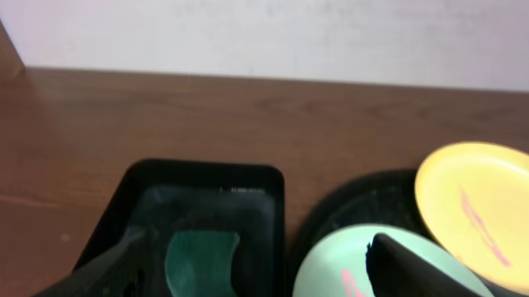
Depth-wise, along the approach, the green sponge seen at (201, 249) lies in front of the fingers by 13.9 centimeters.
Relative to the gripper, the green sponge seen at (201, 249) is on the left.
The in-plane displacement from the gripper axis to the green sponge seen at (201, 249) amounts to 5.7 centimeters left and 14.3 centimeters down.
